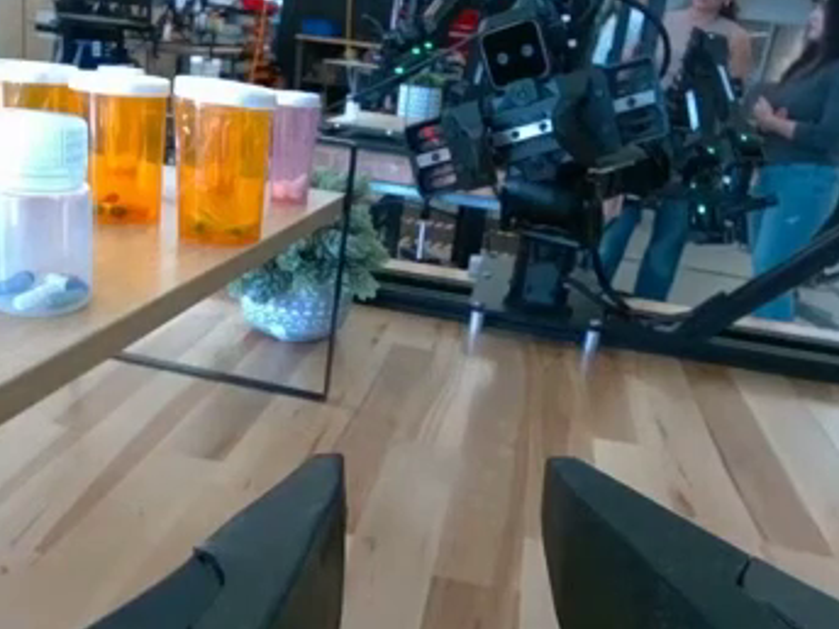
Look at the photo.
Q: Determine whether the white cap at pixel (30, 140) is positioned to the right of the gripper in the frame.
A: no
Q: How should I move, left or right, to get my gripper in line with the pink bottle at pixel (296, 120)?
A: left
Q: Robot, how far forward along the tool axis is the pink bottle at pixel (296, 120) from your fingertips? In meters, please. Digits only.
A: 0.388
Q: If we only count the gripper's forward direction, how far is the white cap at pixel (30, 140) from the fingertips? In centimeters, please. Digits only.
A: 14.5
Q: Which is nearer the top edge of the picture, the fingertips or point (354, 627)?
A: the fingertips
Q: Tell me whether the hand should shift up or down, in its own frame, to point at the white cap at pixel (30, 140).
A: up
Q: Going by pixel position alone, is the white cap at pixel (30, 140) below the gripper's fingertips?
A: no
